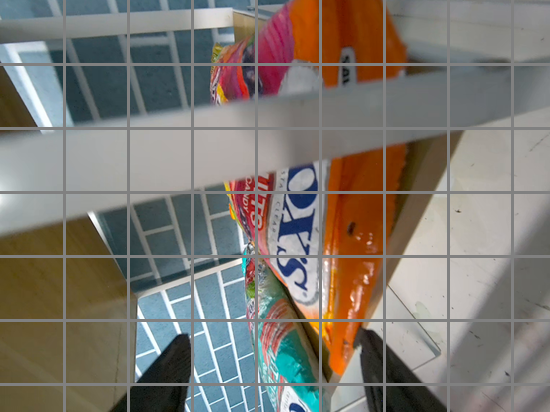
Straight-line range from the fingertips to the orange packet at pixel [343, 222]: 5 cm.
